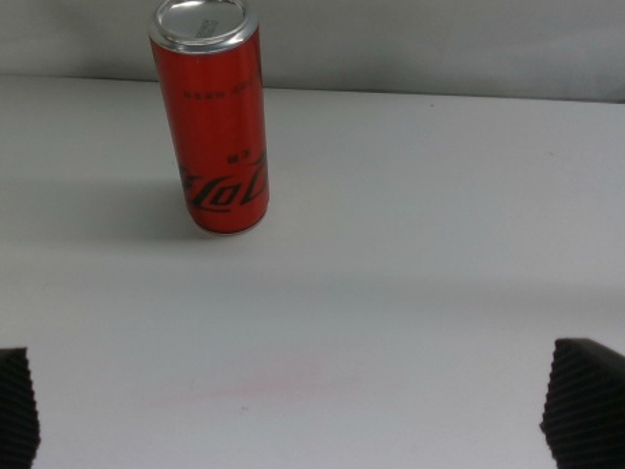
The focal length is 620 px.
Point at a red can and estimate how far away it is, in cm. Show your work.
Pixel: (205, 22)
Edges: (167, 115), (263, 108)
Apparent size = √((263 - 167)² + (115 - 108)²) = 96 px
True size ≈ 5.4 cm
Distance = focal length × true size / apparent size = 620 × 5.4 / 96 = 34.9 cm
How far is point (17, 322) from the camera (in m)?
0.38
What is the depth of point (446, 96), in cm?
53.6
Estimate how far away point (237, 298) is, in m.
0.38
